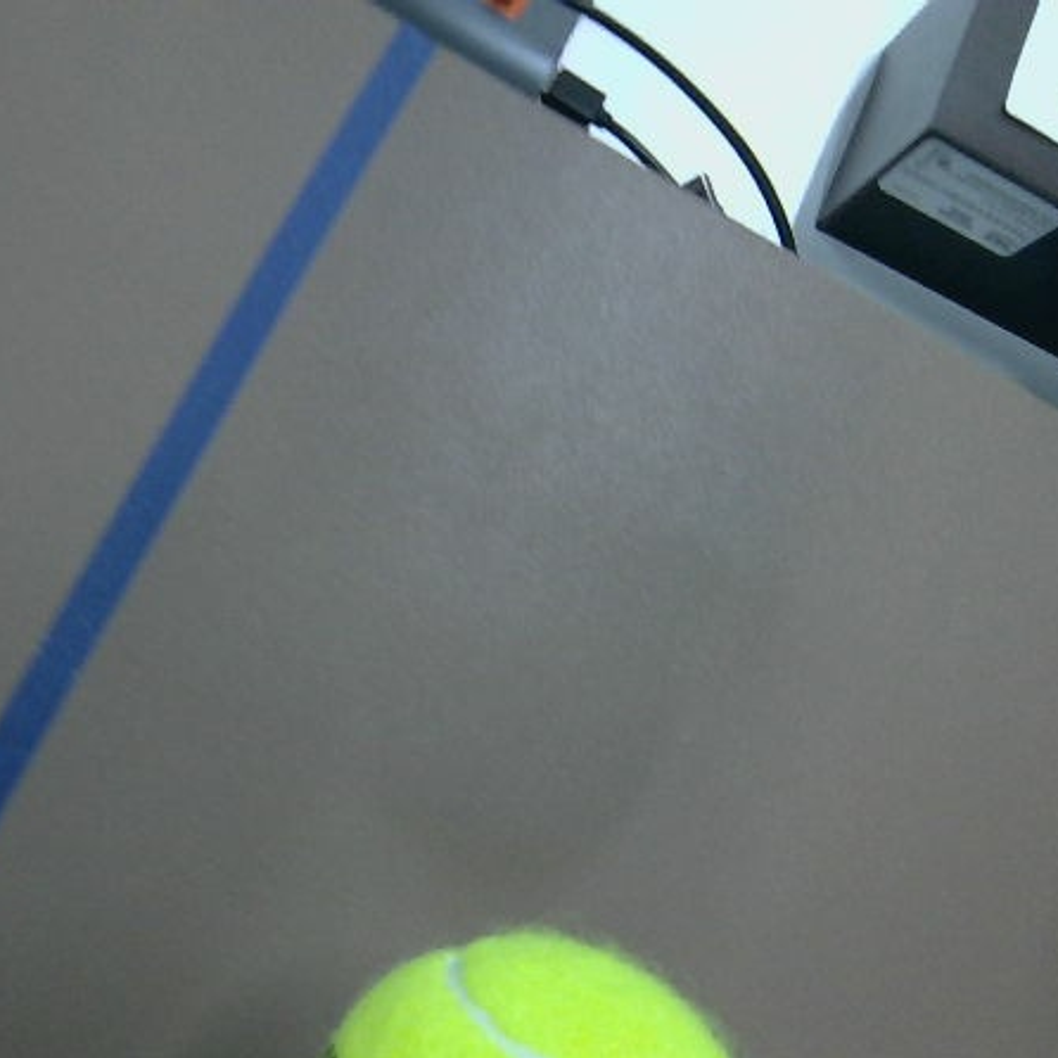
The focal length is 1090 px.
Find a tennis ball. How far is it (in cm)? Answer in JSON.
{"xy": [532, 1033], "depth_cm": 13.0}
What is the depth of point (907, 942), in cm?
28.2
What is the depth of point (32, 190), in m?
0.293
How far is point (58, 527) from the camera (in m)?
0.281
